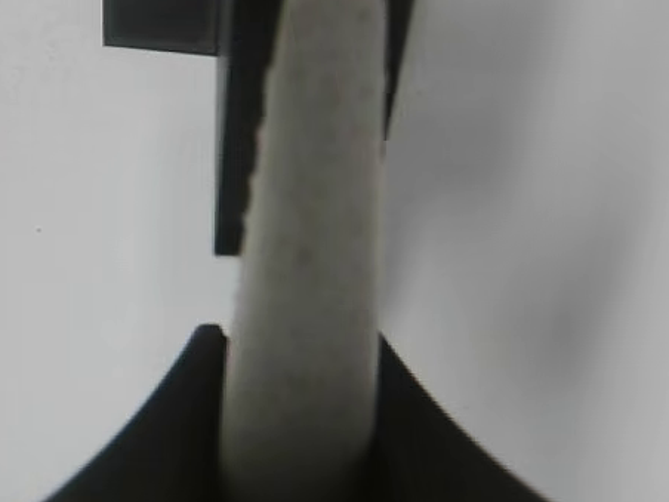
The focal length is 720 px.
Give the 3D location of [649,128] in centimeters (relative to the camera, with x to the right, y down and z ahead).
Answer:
(9.5, -3.7, 22.6)

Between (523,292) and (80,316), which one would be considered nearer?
(80,316)

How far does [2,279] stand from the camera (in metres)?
0.22

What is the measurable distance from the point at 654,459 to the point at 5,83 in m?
0.27

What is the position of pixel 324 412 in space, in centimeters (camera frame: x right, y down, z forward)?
(-0.1, 1.9, 8.5)

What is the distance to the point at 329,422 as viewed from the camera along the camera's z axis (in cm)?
8.5

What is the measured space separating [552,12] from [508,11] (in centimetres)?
1.3

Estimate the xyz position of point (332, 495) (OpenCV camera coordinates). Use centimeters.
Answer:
(0.0, 2.8, 8.3)

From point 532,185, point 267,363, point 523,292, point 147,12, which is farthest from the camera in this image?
point 523,292

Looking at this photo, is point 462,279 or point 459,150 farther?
point 462,279

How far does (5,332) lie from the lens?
0.23 metres

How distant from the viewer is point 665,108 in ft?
0.73

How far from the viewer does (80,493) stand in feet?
0.24

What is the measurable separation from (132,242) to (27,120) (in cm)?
4.7

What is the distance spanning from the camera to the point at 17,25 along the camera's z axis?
184 mm

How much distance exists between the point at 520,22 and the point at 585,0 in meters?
0.02

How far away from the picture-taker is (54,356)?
0.777 ft

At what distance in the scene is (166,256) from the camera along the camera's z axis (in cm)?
22.4

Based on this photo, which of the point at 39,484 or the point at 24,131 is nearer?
the point at 24,131

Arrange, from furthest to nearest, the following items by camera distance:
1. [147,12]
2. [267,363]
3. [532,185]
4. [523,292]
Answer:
[523,292] → [532,185] → [147,12] → [267,363]

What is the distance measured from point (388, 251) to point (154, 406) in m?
0.15

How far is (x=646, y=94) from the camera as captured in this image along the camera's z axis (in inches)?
8.66

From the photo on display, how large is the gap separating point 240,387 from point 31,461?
206mm
